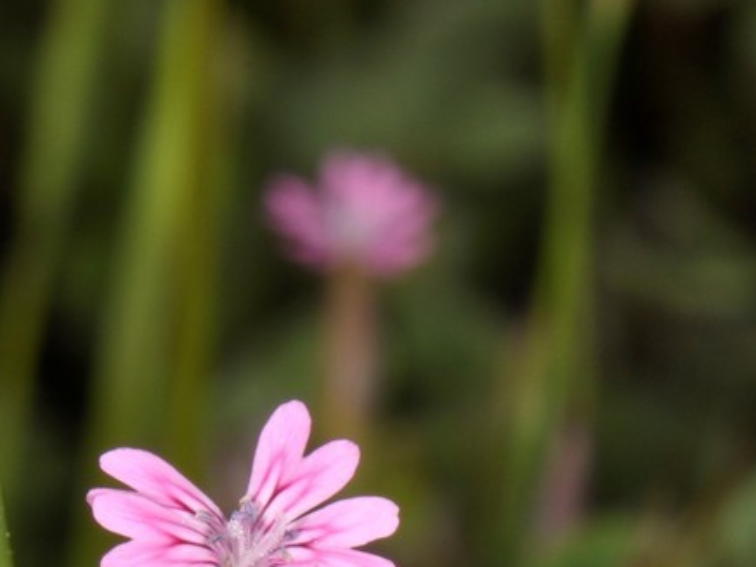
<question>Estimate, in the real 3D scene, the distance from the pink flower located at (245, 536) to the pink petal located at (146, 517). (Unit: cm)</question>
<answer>The distance from the pink flower located at (245, 536) to the pink petal located at (146, 517) is 0.5 centimeters.</answer>
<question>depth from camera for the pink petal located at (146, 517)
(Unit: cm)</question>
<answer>The z-distance from the camera to the pink petal located at (146, 517) is 13.3 centimeters.</answer>
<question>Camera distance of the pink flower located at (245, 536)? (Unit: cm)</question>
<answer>The depth of the pink flower located at (245, 536) is 13.6 centimeters.</answer>
